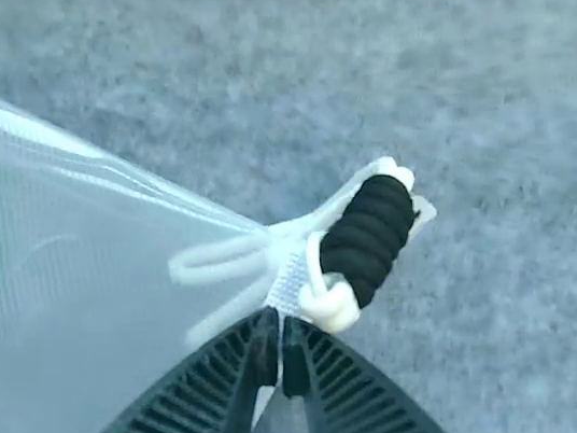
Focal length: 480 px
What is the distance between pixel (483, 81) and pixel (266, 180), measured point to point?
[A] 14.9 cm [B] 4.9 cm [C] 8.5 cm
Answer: [C]
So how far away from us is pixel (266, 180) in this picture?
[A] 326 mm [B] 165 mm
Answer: [B]
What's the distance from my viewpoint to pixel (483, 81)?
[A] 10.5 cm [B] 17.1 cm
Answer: [B]
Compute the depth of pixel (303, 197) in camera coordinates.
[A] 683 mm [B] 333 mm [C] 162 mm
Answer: [C]
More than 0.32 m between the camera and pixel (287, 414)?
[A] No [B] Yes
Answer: [A]
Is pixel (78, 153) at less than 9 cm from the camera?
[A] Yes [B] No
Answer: [B]
